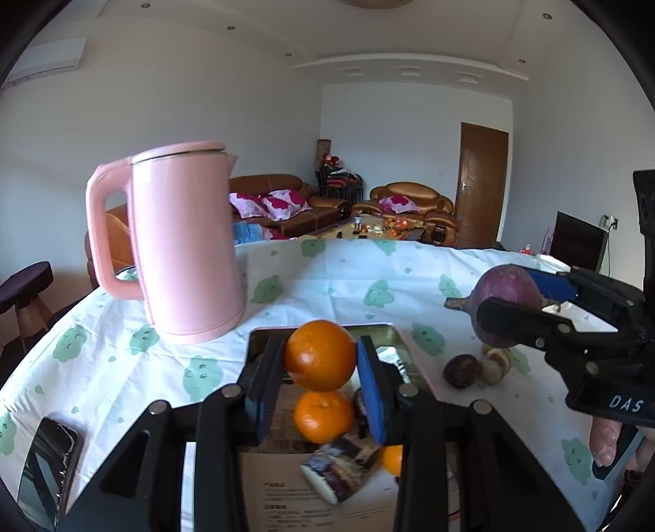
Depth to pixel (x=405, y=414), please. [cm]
About 7 centimeters

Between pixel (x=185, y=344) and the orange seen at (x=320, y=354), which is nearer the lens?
The orange seen at (x=320, y=354)

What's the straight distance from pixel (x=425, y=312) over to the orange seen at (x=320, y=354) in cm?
About 29 centimeters

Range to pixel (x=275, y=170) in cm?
About 345 centimeters

